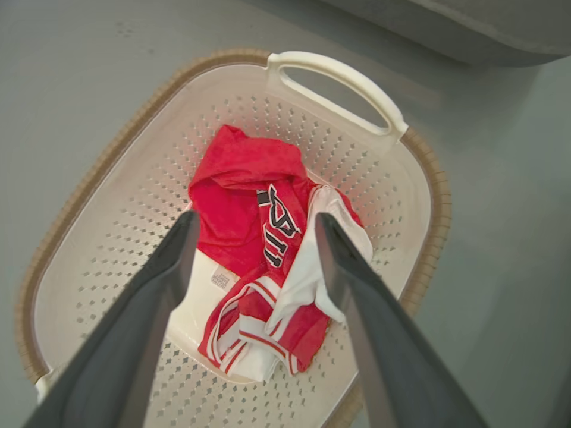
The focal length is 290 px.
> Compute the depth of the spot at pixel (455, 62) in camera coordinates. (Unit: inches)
It's 15.9 in away.
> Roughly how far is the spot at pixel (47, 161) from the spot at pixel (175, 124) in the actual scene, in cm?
~26.8 cm
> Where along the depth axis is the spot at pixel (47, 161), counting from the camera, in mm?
358 mm.
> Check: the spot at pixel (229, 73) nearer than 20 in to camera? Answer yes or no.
yes
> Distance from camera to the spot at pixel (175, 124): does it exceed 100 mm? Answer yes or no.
yes
